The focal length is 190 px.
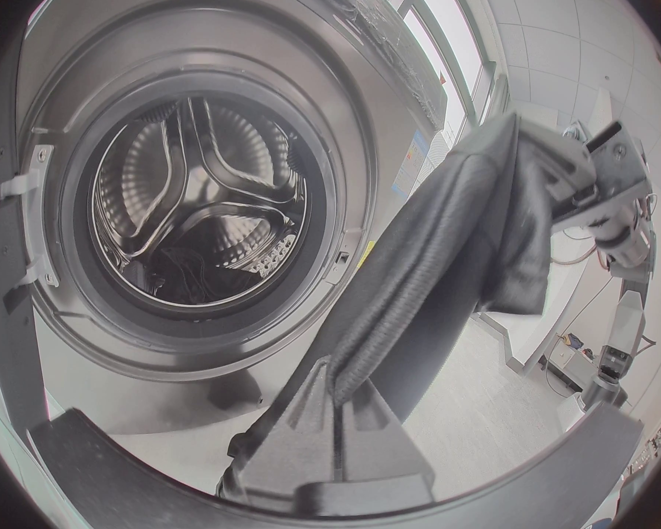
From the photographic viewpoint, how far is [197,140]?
0.975 ft

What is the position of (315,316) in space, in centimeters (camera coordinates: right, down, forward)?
(-2.8, 9.5, 34.6)

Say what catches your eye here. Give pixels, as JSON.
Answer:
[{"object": "black cloth", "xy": [437, 255]}]

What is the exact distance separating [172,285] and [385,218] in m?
0.388

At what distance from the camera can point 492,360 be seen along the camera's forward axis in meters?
1.185

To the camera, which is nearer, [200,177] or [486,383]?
[200,177]

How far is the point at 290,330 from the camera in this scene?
0.328 metres

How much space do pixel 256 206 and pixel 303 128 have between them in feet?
1.130

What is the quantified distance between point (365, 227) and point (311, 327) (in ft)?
0.679

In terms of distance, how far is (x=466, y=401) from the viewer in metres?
0.697

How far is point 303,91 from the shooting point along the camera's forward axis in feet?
0.485

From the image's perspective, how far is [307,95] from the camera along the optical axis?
0.152 m

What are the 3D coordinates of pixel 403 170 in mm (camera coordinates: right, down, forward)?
(120, -155, 285)

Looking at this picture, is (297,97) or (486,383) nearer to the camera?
(297,97)

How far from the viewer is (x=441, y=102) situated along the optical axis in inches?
9.82

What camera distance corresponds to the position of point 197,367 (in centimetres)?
23.3

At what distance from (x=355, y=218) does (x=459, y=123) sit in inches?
83.94

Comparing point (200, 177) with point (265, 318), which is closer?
point (265, 318)
